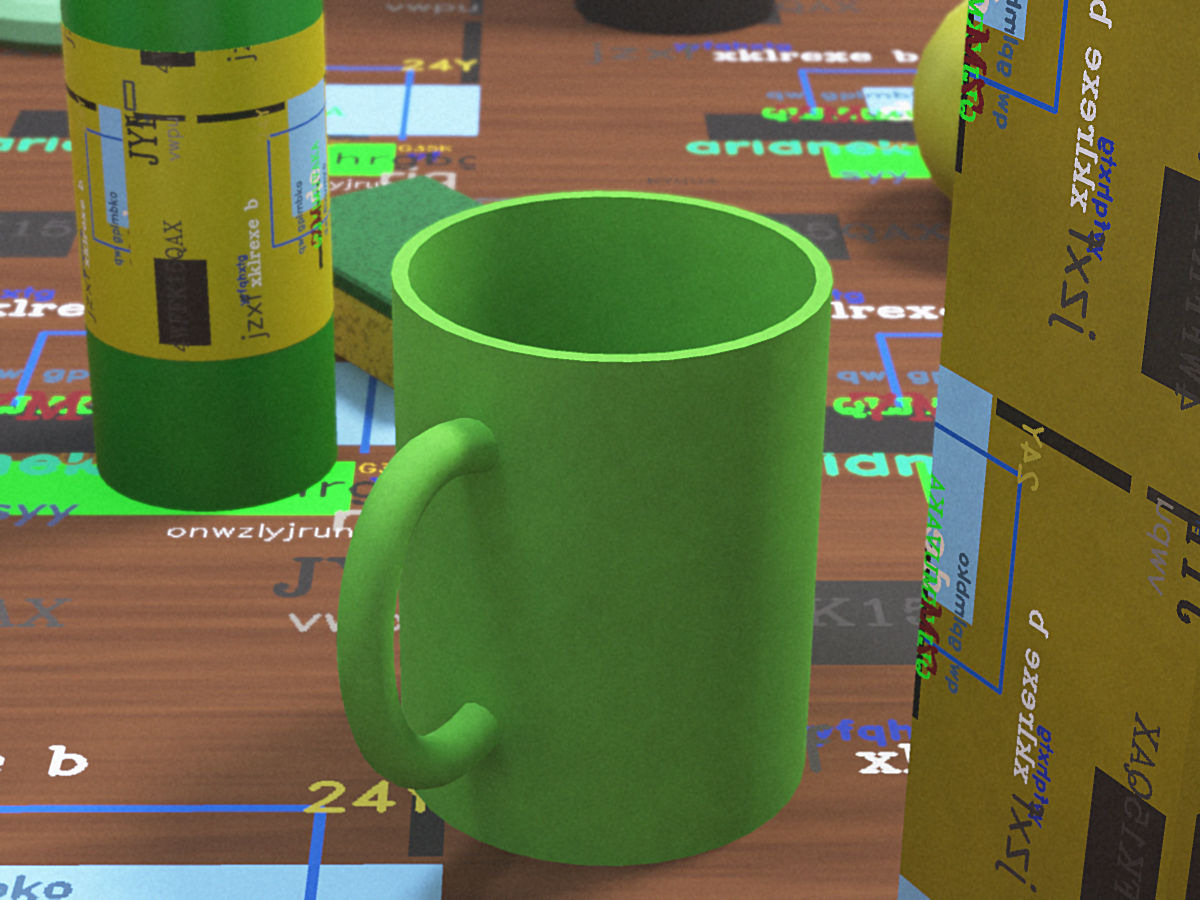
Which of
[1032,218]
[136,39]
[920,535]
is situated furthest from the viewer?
[920,535]

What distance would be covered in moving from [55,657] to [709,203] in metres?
0.17

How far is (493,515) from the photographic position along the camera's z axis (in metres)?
0.48

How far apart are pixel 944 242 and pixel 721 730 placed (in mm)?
328

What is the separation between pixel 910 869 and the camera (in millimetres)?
479

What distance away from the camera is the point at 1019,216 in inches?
16.15

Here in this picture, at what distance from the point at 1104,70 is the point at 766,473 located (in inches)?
4.79

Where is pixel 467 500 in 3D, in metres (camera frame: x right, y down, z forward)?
(-0.024, 0.009, 0.483)

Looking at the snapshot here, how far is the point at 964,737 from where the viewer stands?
0.46 m

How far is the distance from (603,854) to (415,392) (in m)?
0.10

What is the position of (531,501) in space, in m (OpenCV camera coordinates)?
(-0.012, 0.009, 0.475)

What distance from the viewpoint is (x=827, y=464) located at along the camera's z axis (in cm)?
66.3

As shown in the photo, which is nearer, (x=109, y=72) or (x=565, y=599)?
(x=565, y=599)

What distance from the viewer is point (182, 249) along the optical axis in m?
0.60

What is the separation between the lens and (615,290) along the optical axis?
1.774 ft

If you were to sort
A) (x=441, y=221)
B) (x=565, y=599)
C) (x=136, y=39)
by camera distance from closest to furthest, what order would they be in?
(x=565, y=599) → (x=441, y=221) → (x=136, y=39)

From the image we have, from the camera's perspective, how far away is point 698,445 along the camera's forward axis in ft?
1.54

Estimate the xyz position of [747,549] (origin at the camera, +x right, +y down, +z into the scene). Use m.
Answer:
(0.027, 0.018, 0.487)

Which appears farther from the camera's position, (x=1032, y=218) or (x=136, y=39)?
(x=136, y=39)

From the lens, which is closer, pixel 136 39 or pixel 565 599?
pixel 565 599

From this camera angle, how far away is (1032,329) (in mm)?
414

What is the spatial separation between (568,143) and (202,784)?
1.264 ft

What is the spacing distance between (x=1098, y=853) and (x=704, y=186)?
43.6 cm
